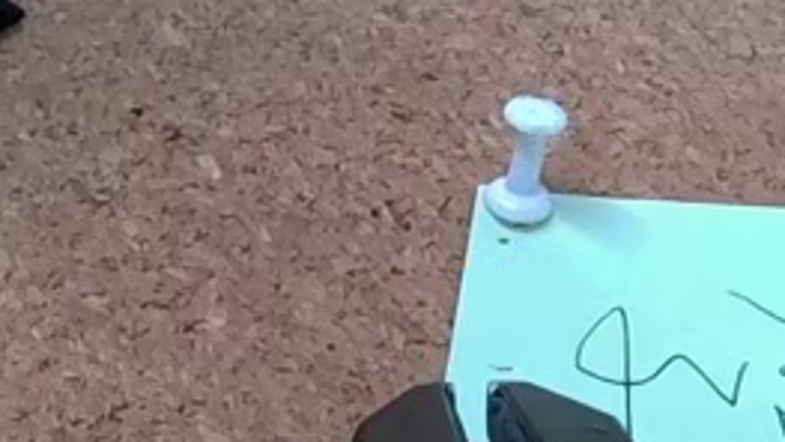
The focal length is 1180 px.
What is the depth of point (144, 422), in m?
0.117
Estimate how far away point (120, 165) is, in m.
0.139
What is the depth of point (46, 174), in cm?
13.9
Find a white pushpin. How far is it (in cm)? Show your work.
Position in the image: (529, 159)
Edges: (516, 226), (539, 97)
Size in pixels = sqrt((539 - 516)**2 + (226 - 97)**2) = 131 px
Actual size ~ 1.4 cm
Distance from the camera = focal length * actual size / size in pixels = 1180 * 1.4 / 131 = 12.6 cm
